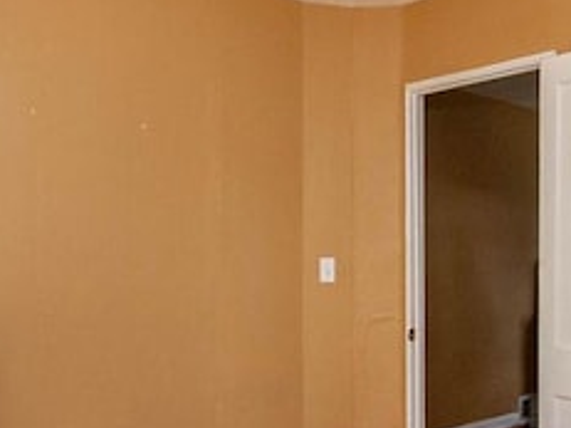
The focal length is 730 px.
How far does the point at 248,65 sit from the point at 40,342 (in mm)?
1466

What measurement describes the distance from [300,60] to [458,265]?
7.63ft

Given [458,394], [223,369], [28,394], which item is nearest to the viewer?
[28,394]

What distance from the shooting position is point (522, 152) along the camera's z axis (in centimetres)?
568

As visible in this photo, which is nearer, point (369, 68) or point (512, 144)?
point (369, 68)

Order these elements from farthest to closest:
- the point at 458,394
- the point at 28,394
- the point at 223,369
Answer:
1. the point at 458,394
2. the point at 223,369
3. the point at 28,394

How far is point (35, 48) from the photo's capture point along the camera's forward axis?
2.72 m

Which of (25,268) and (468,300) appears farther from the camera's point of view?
(468,300)

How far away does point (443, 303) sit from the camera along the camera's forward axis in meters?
5.03

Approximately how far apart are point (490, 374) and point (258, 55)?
10.5 feet

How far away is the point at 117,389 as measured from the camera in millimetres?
2790

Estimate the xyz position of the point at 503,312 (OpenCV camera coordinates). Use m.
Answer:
(1.71, 0.78, 5.45)

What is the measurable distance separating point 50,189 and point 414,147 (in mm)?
1657

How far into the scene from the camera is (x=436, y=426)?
4875mm

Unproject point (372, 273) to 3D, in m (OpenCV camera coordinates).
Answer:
(0.43, 0.30, 3.47)

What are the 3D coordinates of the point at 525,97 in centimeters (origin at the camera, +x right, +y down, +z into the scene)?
(181, -85, 539)

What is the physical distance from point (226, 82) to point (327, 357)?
133cm

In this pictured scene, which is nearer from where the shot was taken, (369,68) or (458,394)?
(369,68)

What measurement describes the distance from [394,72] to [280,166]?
741 millimetres

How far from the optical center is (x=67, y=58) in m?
2.79

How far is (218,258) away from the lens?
3.12 meters

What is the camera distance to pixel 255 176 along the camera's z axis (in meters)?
3.27

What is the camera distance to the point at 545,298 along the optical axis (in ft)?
9.18
